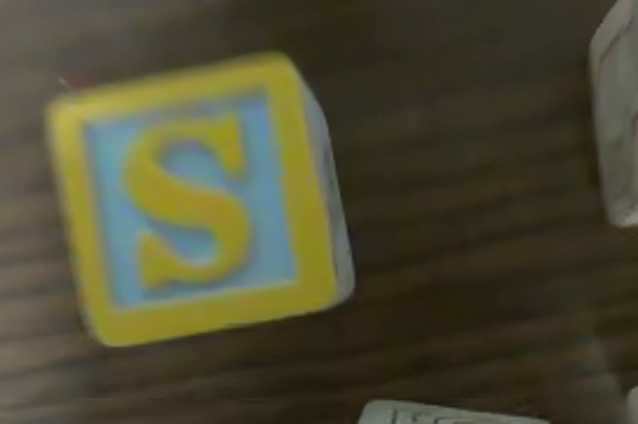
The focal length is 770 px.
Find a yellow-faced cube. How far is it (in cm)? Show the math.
Position in the image: (191, 148)
Opposite edges: (176, 74), (225, 327)
Size in pixels = √((225 - 176)² + (327 - 74)²) = 258 px
True size ≈ 3.0 cm
Depth = focal length × true size / size in pixels = 770 × 3.0 / 258 = 9.0 cm
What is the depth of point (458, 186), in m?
0.118
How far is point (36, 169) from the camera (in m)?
0.120
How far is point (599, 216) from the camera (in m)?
0.118
